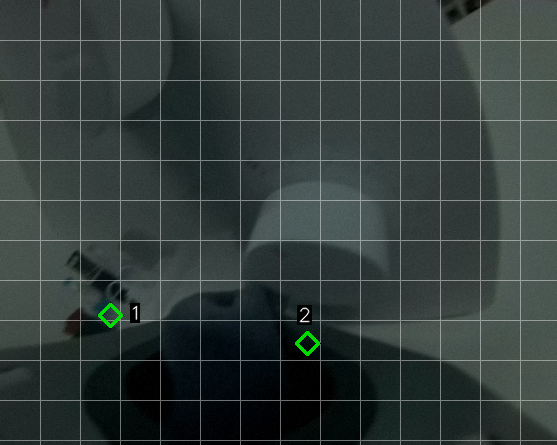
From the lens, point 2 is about 6.2 centimetres away.
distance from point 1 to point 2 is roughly 72.3 centimetres
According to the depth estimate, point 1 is 50.3 centimetres from the camera.
